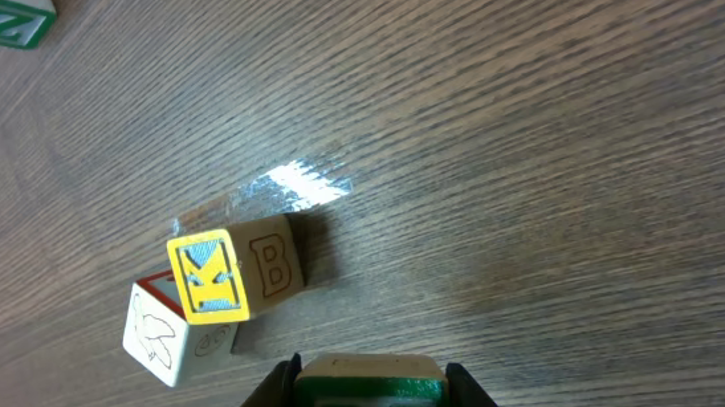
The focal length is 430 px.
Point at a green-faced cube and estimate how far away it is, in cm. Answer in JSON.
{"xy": [4, 16], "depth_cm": 18.2}
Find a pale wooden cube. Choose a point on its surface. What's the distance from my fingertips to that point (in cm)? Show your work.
Where the fingertips would meet: at (372, 383), depth ~ 9.5 cm
Pale wooden cube: at (235, 261), depth ~ 13.0 cm
Ahead = object depth - fingertip depth = 13.0 - 9.5 = 3.5 cm
Right of the fingertips ~ -4.2 cm
Down from the fingertips ~ -2.4 cm
Straight-line distance = sqrt(ahead**2 + right**2 + down**2) = sqrt(3.5**2 + (-4.2)**2 + (-2.4)**2) = 6.0 cm
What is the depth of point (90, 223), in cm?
20.9
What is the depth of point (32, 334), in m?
0.252
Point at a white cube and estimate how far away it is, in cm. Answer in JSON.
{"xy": [179, 348], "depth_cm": 14.9}
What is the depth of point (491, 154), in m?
0.122
